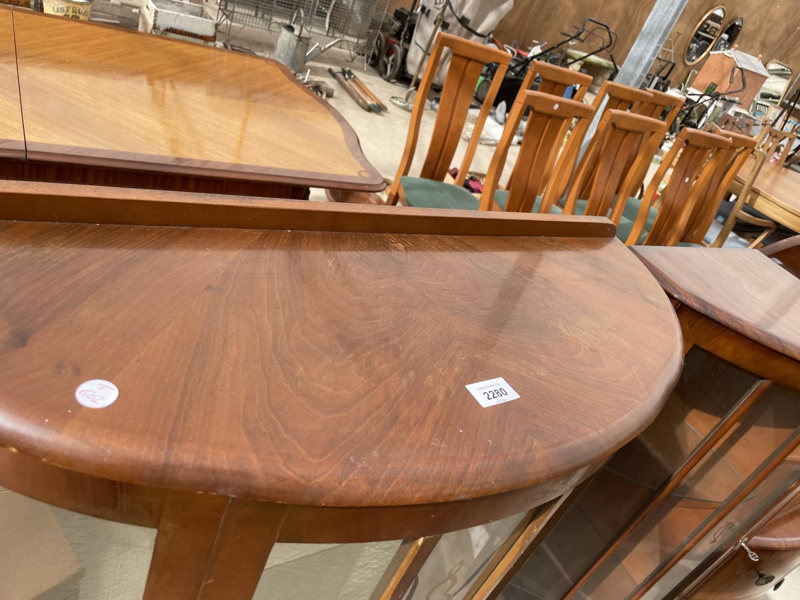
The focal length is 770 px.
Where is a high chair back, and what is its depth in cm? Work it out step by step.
Pixel: (450, 106)
Endpoints: (393, 204), (479, 44)
Size in pixels = √((479 - 393)² + (204 - 44)²) = 182 px
Real size ≈ 58.5 cm
Distance = focal length · real size / size in pixels = 770 · 58.5 / 182 = 247.5 cm
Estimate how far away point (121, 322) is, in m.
1.151
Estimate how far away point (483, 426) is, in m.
1.173
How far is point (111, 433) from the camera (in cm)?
105.5
